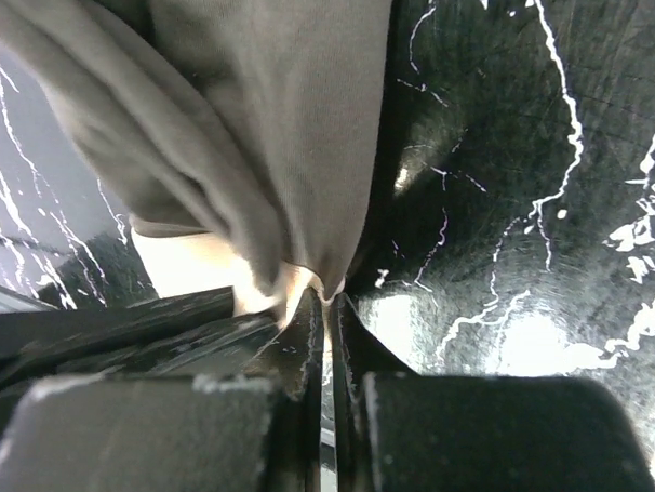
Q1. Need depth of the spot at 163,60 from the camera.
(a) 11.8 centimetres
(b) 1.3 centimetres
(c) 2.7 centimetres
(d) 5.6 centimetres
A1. a

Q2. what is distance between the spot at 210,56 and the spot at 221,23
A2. 1.1 centimetres.

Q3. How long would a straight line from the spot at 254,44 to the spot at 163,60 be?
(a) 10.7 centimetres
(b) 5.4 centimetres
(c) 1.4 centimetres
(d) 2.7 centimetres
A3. d

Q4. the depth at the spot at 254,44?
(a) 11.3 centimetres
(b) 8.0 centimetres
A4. a

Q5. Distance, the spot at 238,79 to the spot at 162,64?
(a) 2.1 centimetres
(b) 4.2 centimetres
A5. a

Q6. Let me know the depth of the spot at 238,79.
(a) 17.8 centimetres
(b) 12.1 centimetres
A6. b

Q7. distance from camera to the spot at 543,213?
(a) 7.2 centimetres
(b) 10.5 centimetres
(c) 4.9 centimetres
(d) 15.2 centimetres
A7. b

